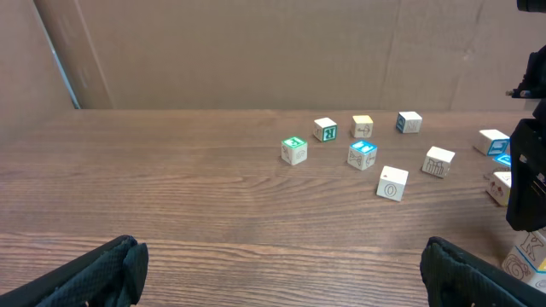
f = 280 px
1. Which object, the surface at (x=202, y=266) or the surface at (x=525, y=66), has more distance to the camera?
I'd go with the surface at (x=525, y=66).
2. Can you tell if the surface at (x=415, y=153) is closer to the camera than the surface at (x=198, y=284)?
No.
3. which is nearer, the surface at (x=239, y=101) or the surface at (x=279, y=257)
I'd say the surface at (x=279, y=257).
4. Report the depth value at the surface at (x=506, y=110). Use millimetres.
I'd estimate 565 mm.
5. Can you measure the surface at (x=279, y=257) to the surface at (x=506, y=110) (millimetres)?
They're about 584 mm apart.
